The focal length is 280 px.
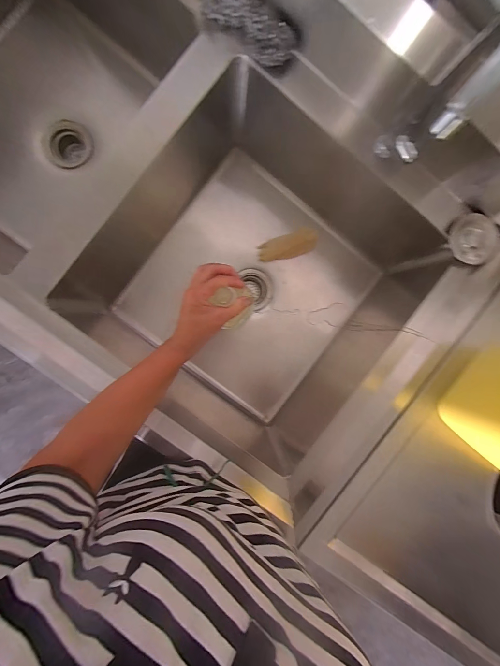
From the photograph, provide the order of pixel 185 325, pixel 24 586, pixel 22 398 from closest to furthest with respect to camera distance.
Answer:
pixel 24 586
pixel 185 325
pixel 22 398

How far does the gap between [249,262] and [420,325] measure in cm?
43.3

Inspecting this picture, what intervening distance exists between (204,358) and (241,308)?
382mm

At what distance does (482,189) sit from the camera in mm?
441

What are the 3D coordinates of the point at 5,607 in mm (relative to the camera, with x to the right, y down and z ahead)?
(-140, 157, 160)

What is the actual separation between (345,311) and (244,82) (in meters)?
0.53

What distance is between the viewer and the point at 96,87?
2.621 ft

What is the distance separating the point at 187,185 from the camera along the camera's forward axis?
71.8cm

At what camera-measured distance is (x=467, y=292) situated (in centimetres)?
49.5

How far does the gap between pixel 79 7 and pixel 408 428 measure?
117.5cm

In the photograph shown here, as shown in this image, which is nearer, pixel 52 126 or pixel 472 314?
pixel 472 314

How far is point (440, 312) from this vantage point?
493 millimetres

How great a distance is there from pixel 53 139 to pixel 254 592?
3.177 feet

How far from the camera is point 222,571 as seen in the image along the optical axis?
0.21m

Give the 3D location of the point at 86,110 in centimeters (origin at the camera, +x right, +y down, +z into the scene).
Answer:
(-44.9, -61.2, 75.6)

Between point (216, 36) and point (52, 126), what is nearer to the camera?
point (216, 36)

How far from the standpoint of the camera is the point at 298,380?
74.3 cm

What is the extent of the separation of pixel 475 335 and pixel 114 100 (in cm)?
108.9

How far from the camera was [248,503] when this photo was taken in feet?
1.22

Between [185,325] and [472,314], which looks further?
[472,314]

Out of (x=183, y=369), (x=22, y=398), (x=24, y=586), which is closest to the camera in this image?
(x=24, y=586)

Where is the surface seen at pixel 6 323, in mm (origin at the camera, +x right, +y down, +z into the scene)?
(-373, -15, 424)

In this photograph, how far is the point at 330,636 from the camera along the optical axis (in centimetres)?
20.7
